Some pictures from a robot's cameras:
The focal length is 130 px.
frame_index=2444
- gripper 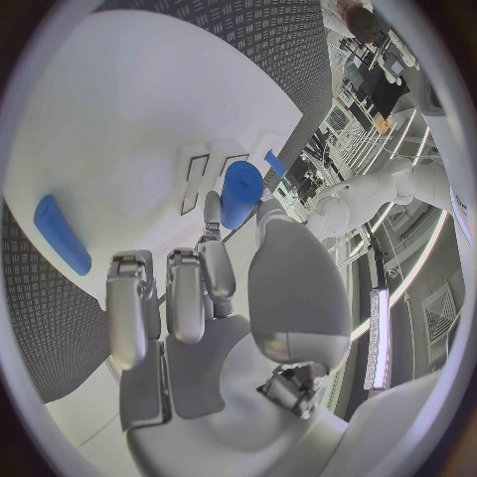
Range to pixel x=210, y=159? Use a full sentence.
From the lens, pixel x=210, y=159 is about 4.1 in away.
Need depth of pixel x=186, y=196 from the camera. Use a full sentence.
The estimated depth of pixel x=186, y=196 from the camera is 4.6 in.
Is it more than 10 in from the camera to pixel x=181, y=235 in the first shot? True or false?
false
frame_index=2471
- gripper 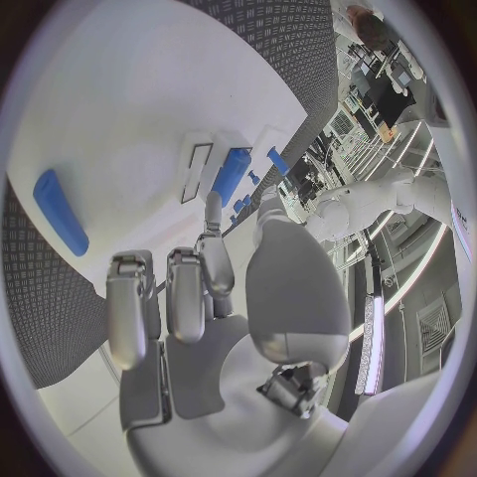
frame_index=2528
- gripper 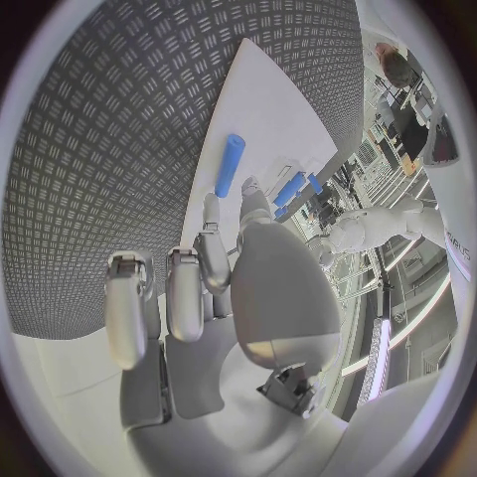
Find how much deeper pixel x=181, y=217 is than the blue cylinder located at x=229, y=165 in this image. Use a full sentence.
Relative to the camera, pixel x=181, y=217 is deeper than the blue cylinder located at x=229, y=165 by 1.8 in.
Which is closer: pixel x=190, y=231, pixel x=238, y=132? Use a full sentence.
Of pixel x=190, y=231 and pixel x=238, y=132, the shallower in depth is pixel x=238, y=132.
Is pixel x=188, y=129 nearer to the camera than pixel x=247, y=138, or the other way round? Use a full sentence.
Looking at pixel x=247, y=138 and pixel x=188, y=129, the camera sits closer to pixel x=188, y=129.
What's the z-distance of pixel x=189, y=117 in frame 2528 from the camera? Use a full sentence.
Pixel x=189, y=117 in frame 2528 sits 2.8 in from the camera.
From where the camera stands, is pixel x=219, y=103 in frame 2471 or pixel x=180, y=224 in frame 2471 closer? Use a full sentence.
Comparing how far pixel x=219, y=103 in frame 2471 and pixel x=180, y=224 in frame 2471 are from the camera, the nearer is pixel x=219, y=103 in frame 2471.
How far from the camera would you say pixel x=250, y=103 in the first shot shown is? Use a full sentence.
The depth at pixel x=250, y=103 in the first shot shown is 4.1 in.
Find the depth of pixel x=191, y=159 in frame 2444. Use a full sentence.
Relative to the camera, pixel x=191, y=159 in frame 2444 sits at a depth of 3.5 in.
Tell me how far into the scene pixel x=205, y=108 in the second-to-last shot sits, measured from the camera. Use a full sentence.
Pixel x=205, y=108 in the second-to-last shot lies at roughly 3.1 in from the camera.
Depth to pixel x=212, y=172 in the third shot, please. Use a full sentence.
As far as I can tell, pixel x=212, y=172 in the third shot is 4.8 in from the camera.
